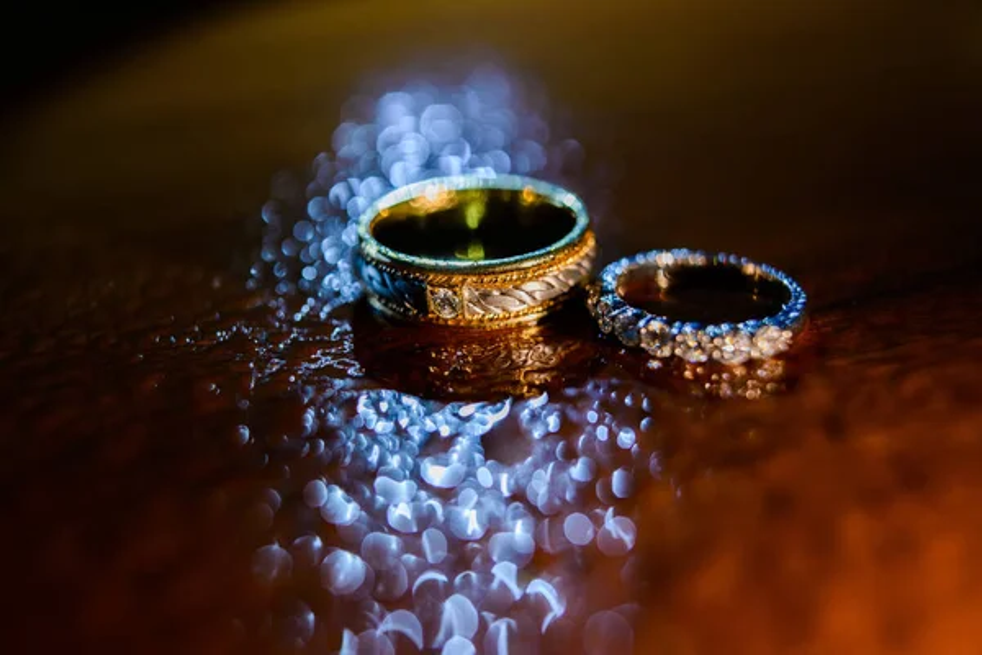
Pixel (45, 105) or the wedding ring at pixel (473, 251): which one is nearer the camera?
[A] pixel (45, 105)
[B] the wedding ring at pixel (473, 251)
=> B
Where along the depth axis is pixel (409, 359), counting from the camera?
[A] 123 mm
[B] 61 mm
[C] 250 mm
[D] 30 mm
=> A
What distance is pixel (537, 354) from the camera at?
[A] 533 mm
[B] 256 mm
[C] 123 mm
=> C
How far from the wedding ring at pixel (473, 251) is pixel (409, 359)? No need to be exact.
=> 22 mm
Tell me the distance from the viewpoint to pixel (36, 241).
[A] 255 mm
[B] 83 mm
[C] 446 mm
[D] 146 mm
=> D
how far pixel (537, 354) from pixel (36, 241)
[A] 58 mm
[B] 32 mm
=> A
